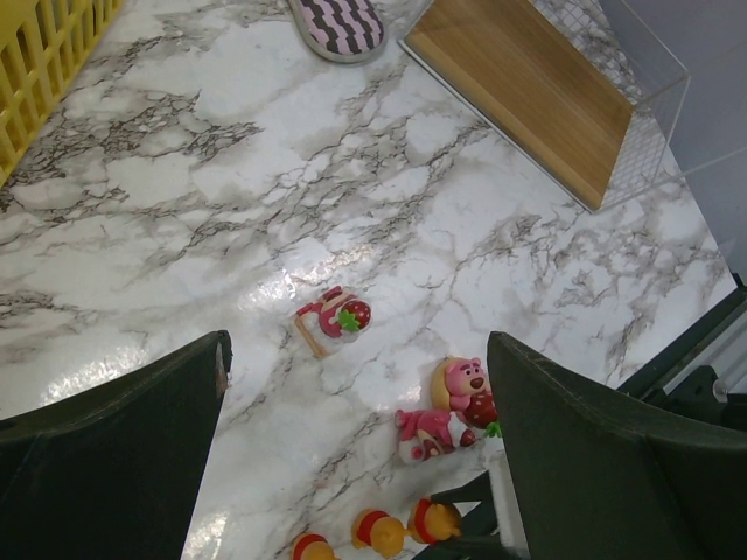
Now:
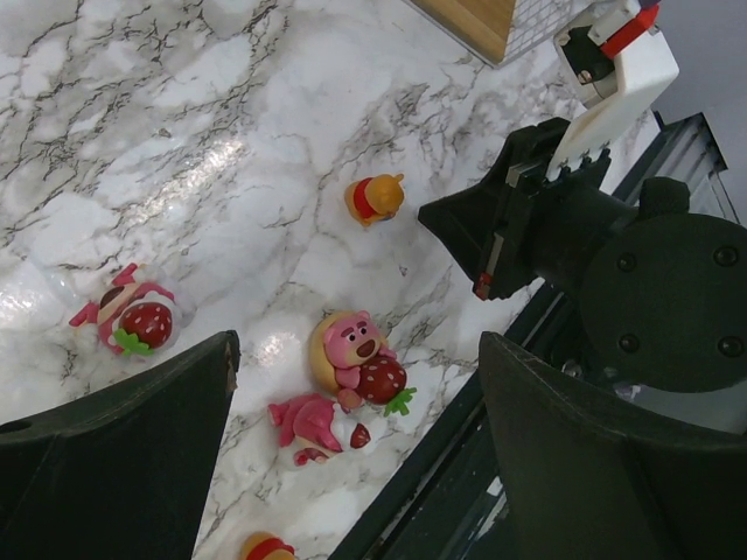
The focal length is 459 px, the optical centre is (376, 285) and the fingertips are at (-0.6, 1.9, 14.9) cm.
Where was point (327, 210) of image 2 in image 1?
[459, 285]
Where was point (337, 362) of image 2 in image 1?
[454, 389]
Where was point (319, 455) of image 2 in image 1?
[433, 448]
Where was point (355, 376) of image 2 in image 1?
[466, 400]
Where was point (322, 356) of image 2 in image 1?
[442, 383]
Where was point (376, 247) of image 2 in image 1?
[489, 320]
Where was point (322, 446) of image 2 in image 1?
[438, 439]
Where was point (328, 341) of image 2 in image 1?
[450, 371]
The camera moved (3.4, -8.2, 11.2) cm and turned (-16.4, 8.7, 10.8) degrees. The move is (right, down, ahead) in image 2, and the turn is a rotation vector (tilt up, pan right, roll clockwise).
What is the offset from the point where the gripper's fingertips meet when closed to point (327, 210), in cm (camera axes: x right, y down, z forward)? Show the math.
Same point in image 1: (459, 285)
Lens distortion: small
Corrected for the turn = (459, 285) rotated by (16.4, -8.7, -10.8) degrees = (376, 142)
Parallax in y = 142 − 210 = -68 px
Pixels from centre = 142 − 285 = -143 px
Depth = (focal length × move down − pixels from centre × move ahead) / parallax = (459 × (-8.2) − (-143) × 11.2) / (-68) = (-3763.8 − (-1601.6)) / (-68) = -2162.2 / (-68) = 31.8 cm
Right of the camera = (x − centre x) × depth / focal length = (327 − 376) × 31.8 / 459 = -3.4 cm
Down from the camera = (y − centre y) × depth / focal length = (210 − 285) × 31.8 / 459 = -5.2 cm
Offset = (right, down, depth) − fingertips = (-3.4, -5.2, 31.8) − (-0.6, 1.9, 14.9) = (-2.8, -7.1, 16.9) cm
Would closing now pinch that exact spot? no
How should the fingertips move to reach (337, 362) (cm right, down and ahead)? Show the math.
Same point in image 1: (454, 389)
Lens distortion: small
Corrected for the turn = (454, 389) rotated by (16.4, -8.7, -10.8) degrees = (388, 246)
Parallax in y = 246 − 362 = -116 px
Pixels from centre = 246 − 285 = -39 px
Depth = (focal length × move down − pixels from centre × move ahead) / parallax = (459 × (-8.2) − (-39) × 11.2) / (-116) = (-3763.8 − (-436.8)) / (-116) = -3327 / (-116) = 28.7 cm
Right of the camera = (x − centre x) × depth / focal length = (337 − 376) × 28.7 / 459 = -2.4 cm
Down from the camera = (y − centre y) × depth / focal length = (362 − 285) × 28.7 / 459 = 4.8 cm
Offset = (right, down, depth) − fingertips = (-2.4, 4.8, 28.7) − (-0.6, 1.9, 14.9) = (-1.8, 2.9, 13.8) cm
Would closing now pinch that exact spot? no
